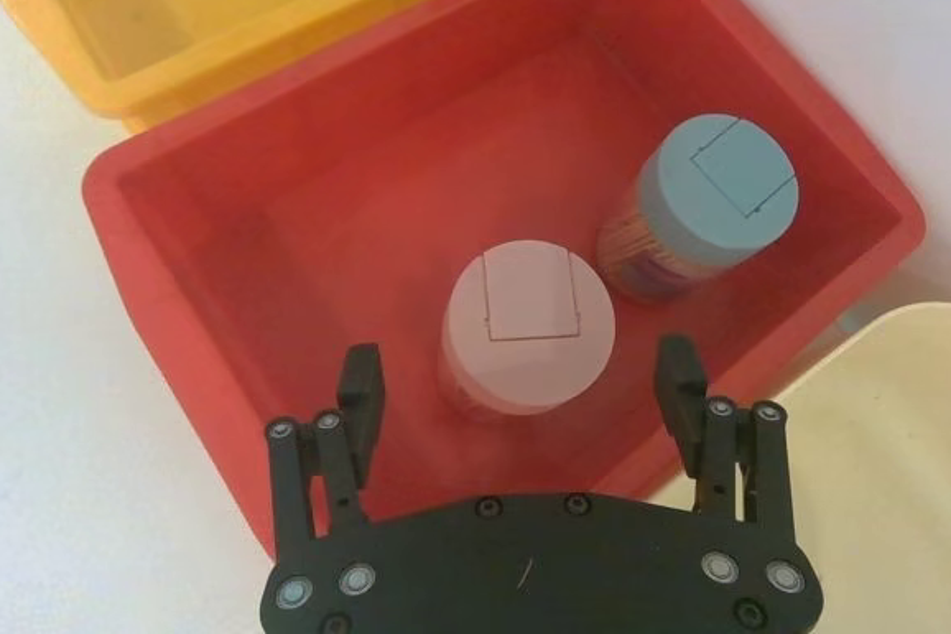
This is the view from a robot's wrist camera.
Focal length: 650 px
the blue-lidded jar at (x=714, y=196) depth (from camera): 210 millimetres
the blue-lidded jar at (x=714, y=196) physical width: 45 millimetres
